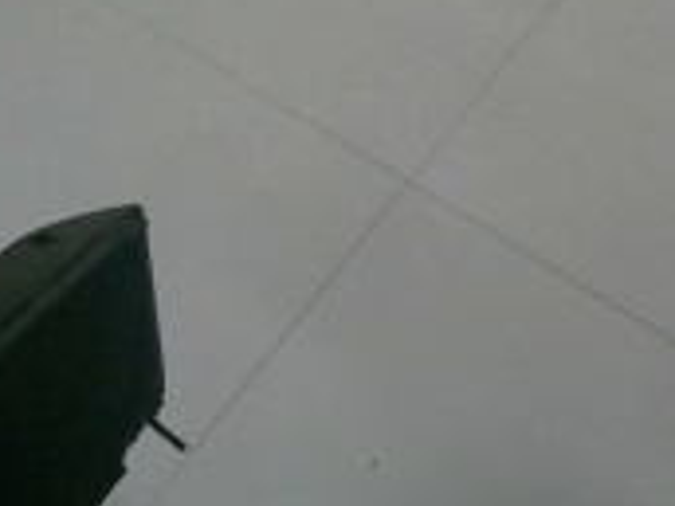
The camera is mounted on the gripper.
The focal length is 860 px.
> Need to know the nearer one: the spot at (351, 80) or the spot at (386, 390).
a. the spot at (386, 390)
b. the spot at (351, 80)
a
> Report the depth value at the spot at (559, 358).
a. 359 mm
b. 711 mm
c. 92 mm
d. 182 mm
d
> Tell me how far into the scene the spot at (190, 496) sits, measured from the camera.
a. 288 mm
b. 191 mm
b
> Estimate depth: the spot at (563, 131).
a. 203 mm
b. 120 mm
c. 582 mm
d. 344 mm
a
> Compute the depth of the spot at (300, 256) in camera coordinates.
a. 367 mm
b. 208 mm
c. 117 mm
b
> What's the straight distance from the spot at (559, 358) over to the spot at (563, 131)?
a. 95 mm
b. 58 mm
b
